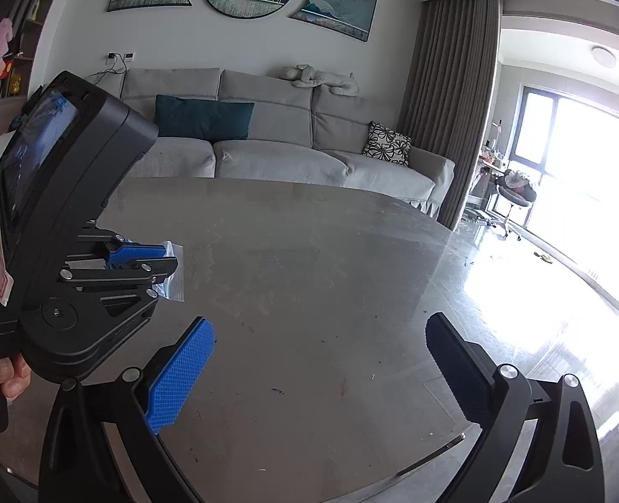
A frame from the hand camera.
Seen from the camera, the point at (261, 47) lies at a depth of five feet.
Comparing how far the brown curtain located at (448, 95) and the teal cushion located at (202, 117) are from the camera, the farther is the brown curtain.
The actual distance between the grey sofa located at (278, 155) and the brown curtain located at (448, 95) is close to six feet.
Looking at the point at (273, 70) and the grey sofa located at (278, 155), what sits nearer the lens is the grey sofa located at (278, 155).
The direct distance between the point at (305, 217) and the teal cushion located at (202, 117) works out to four feet.
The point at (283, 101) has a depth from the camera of five feet.
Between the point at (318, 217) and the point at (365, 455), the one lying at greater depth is the point at (318, 217).
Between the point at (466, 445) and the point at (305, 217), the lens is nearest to the point at (466, 445).
